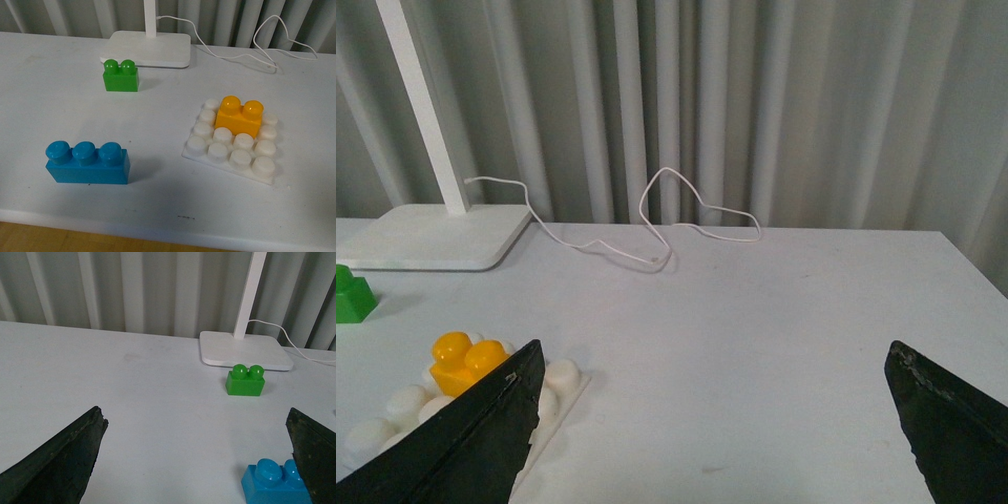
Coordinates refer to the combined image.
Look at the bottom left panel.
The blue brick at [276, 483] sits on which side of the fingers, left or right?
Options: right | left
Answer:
right
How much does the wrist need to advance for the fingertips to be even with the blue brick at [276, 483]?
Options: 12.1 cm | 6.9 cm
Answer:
6.9 cm
